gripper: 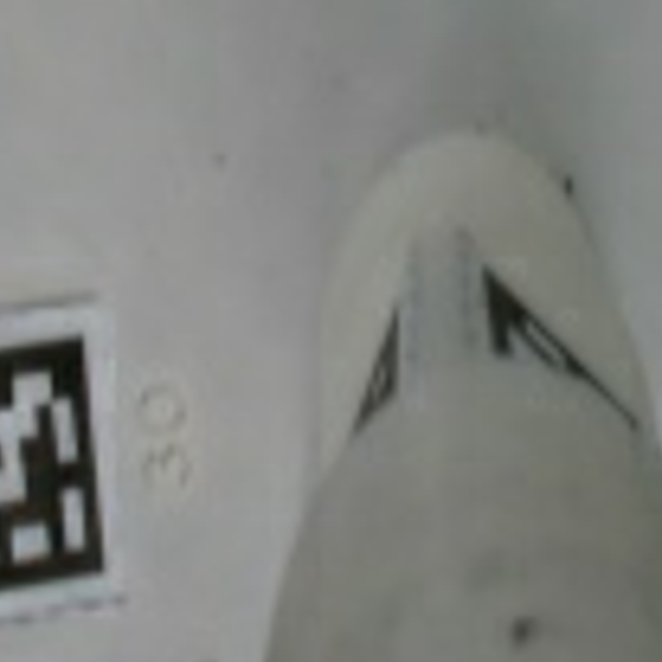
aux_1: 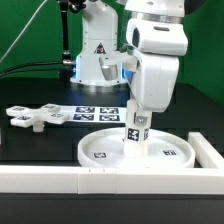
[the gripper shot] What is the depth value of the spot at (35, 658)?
about 15.4cm
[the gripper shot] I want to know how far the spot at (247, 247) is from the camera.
about 14.2cm
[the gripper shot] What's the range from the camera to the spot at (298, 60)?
about 13.8cm
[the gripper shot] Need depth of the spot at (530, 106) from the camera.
about 13.7cm
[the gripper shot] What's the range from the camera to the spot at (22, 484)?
about 14.9cm
